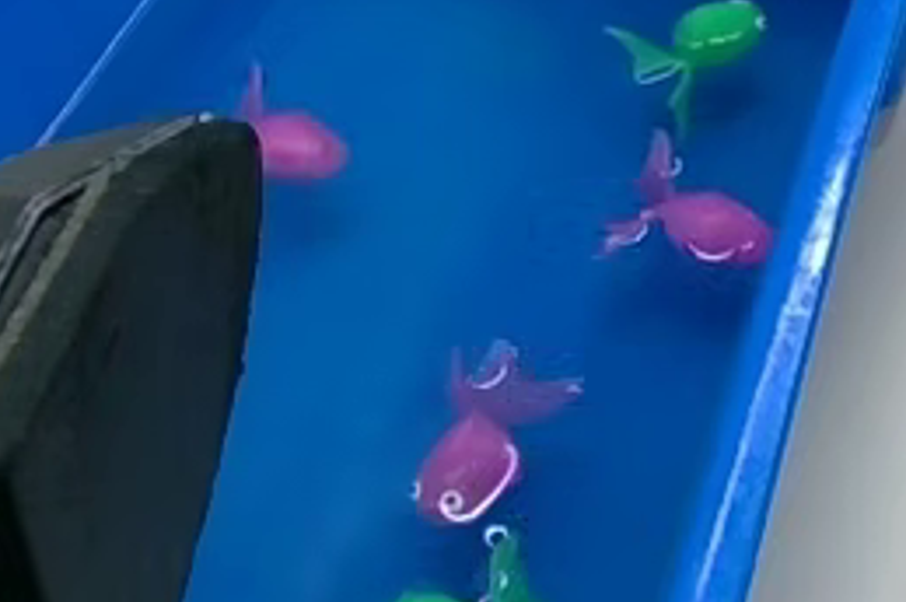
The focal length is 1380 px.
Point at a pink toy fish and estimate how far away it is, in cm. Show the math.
Location: (473, 463)
Edge pixels: (418, 507), (520, 368)
Size in pixels = √((520 - 418)² + (507 - 368)²) = 172 px
Actual size ≈ 3.5 cm
Depth = focal length × actual size / size in pixels = 1380 × 3.5 / 172 = 28.1 cm
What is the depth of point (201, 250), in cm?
8.4
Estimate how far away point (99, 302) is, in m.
0.067
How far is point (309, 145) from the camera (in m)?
0.318
